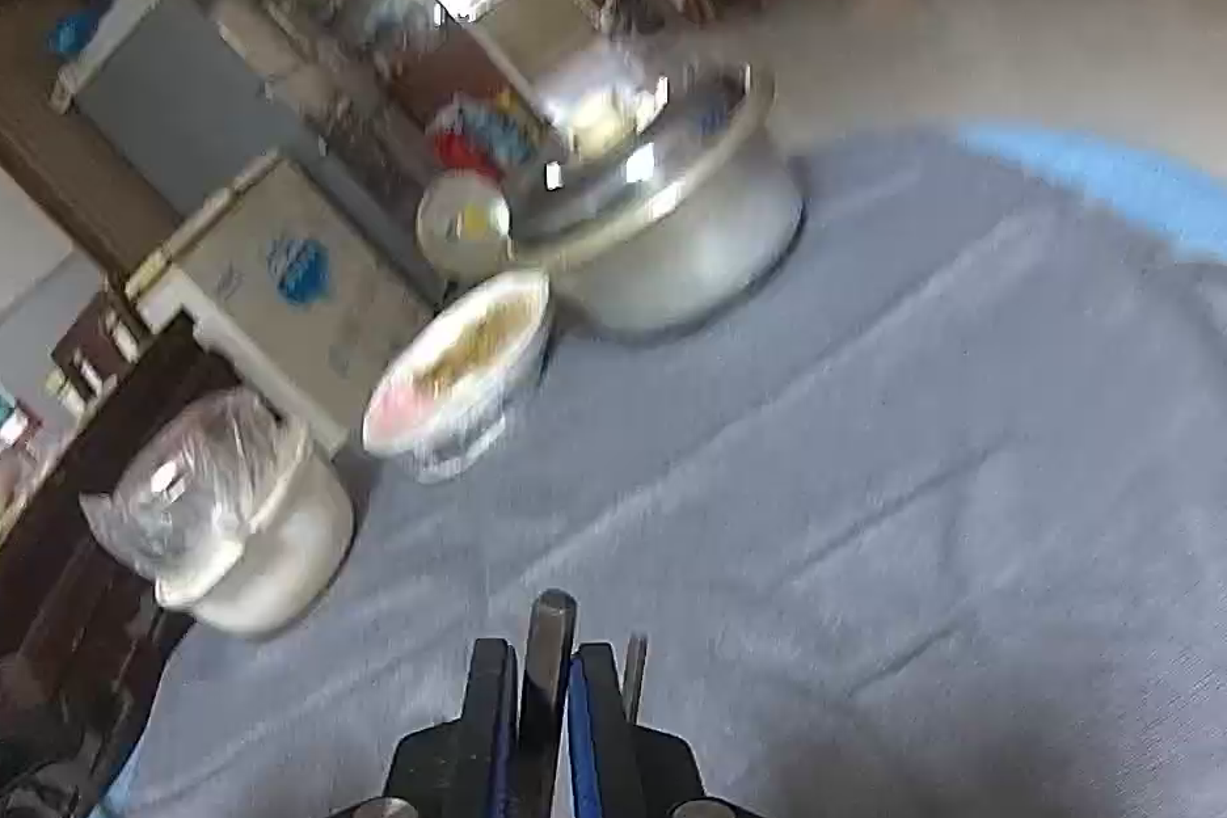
Looking at this image, is the metal pot at (652, 233) placed to the right or the left of the plastic bag at (186, 500)? Right.
is a 49 millimetres opening between the fingers too small for the metal pot at (652, 233)? Yes.
To get to the plastic bag at (186, 500) in this view, which way must the grey cloth at (1031, 547) slide, left or right? Left.
From what you can see on screen, is the grey cloth at (1031, 547) up or down from the metal pot at (652, 233)? Down.
Looking from the metal pot at (652, 233) in the image, is the plastic bag at (186, 500) up or down? Down.
depth check: moving the grey cloth at (1031, 547) to the metal pot at (652, 233), does it go closer to the camera or farther from it? Farther.
Versus the grey cloth at (1031, 547), is the plastic bag at (186, 500) closer or farther in camera depth? Farther.
